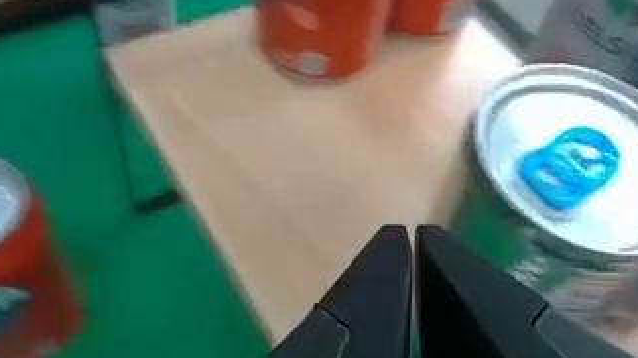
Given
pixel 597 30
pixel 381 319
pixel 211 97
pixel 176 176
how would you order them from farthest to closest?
pixel 211 97 → pixel 176 176 → pixel 597 30 → pixel 381 319

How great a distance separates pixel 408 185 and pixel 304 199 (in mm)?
49

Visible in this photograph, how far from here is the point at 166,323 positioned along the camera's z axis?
39.5 cm

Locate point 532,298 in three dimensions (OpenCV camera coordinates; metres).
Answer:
(0.026, 0.014, 0.076)

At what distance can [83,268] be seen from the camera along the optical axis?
0.410 m

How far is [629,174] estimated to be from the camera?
14.7 cm

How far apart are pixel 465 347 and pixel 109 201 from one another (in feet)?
1.298

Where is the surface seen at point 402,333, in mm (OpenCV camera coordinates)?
(9, 16, 69)

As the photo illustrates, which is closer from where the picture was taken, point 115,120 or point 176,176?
point 176,176

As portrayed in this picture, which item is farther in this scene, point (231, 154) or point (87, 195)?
point (87, 195)

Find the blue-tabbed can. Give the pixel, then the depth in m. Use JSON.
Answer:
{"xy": [587, 201], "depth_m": 0.141}

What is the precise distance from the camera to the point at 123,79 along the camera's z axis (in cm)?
30.8

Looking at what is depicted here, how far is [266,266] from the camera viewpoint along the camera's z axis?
0.861 feet

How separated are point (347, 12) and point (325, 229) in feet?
0.313

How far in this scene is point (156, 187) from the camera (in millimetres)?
445

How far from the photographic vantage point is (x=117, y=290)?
40.3 cm

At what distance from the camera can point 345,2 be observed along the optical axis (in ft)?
0.901

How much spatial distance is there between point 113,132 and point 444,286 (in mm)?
423
